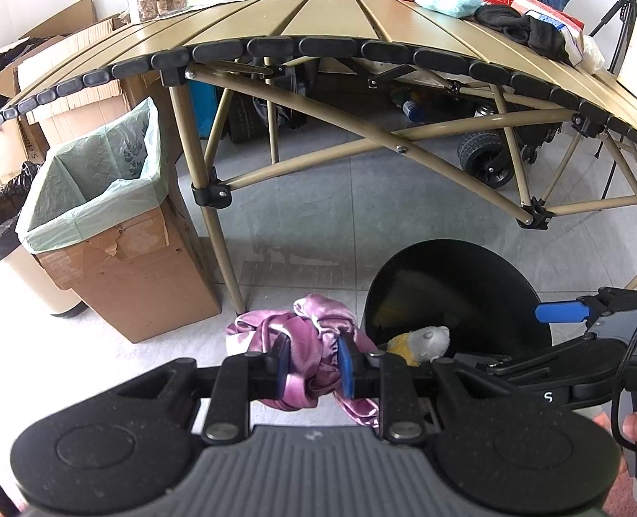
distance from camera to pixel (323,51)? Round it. 6 inches
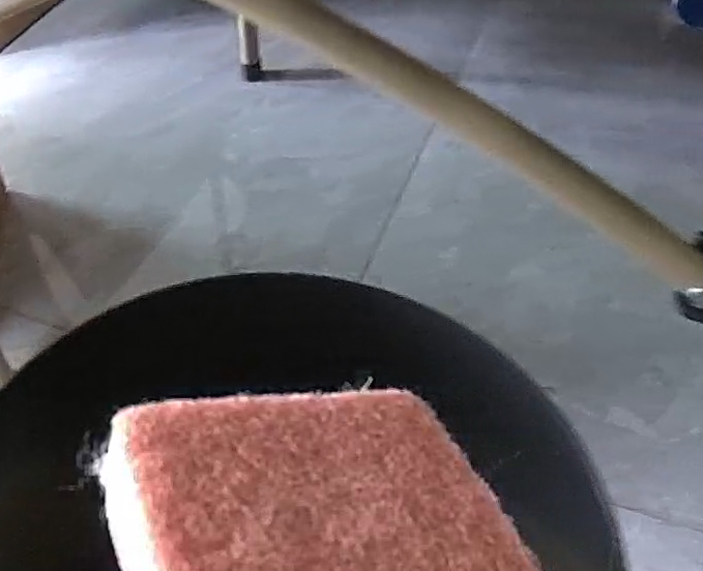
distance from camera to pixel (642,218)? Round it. 9 inches
